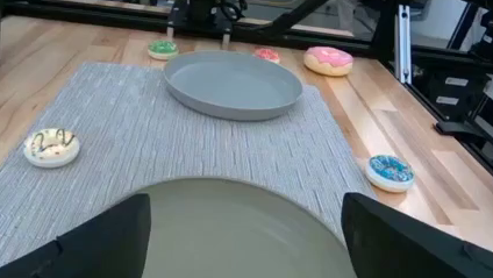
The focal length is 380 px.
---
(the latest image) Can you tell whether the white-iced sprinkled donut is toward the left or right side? Left.
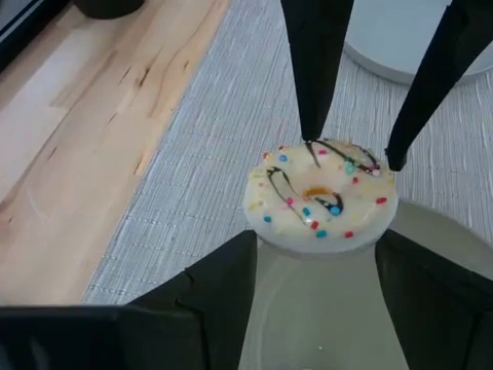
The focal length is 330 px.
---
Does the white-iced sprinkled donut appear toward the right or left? Right.
